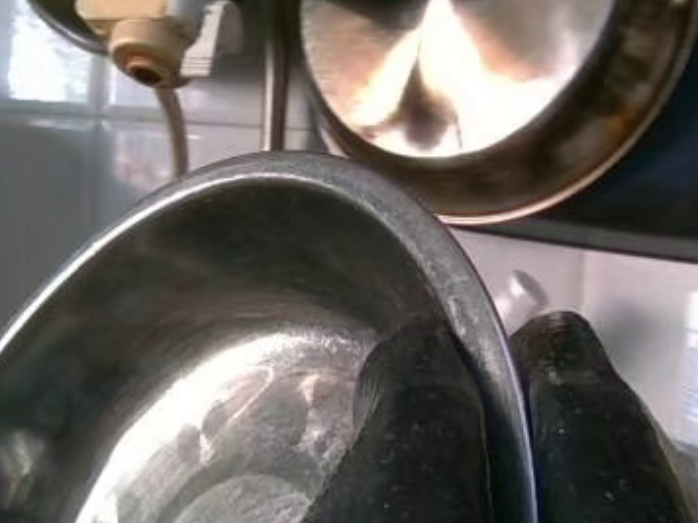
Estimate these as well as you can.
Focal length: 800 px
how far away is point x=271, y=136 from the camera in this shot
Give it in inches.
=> About 22.2 inches.
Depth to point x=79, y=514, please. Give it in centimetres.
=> About 18.7 centimetres.
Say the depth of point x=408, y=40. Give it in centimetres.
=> About 48.9 centimetres.
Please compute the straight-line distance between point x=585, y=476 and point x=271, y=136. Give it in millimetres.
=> About 516 millimetres.
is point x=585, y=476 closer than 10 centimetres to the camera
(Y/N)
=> Y.
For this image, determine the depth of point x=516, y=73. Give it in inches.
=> About 17.8 inches.
